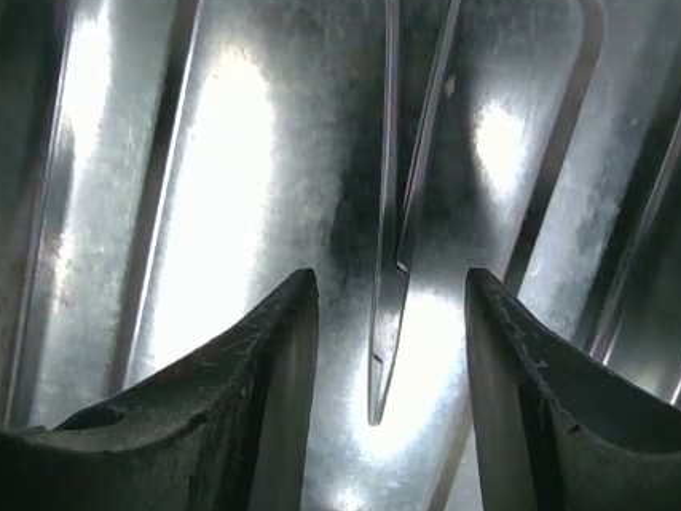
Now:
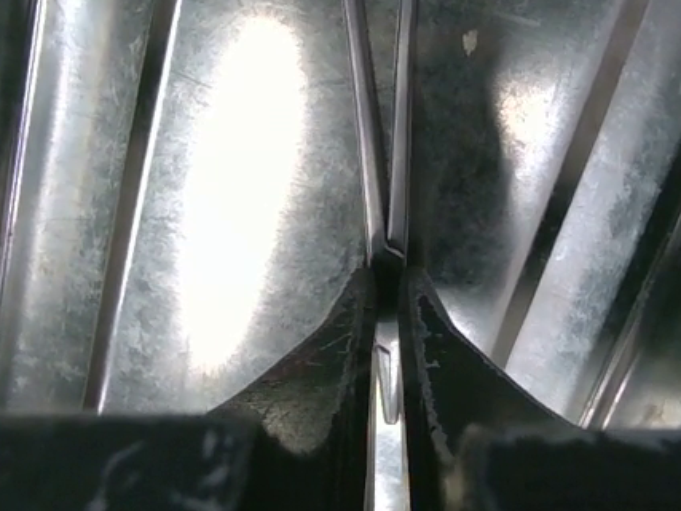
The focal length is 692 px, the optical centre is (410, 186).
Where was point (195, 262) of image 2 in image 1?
[205, 291]
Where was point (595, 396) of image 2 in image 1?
hidden
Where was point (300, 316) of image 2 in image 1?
hidden
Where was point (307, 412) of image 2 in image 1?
on the gripper
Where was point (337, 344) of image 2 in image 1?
on the gripper
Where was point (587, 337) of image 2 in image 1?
hidden
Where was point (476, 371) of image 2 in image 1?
on the gripper
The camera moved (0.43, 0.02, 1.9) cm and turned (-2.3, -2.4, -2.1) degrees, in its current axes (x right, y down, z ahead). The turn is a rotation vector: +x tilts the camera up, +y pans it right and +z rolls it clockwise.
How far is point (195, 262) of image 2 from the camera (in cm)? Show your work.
Same point in image 1: (205, 291)
Lens distortion: small
With the camera's turn undone = (205, 291) rotated by (2.3, 2.4, 2.1) degrees = (234, 255)
Parallax in x = 234 - 195 = 39 px
Pixels from centre = 234 - 410 = -176 px
Depth = (focal length * move right - pixels from centre * move ahead) / parallax = (692 * 0.43 - (-176) * 1.9) / 39 = (297.56 - (-334.4)) / 39 = 631.96 / 39 = 16.2 cm
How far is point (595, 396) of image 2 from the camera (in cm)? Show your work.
Same point in image 1: hidden, so can't triangulate
Depth: about 16.8 cm
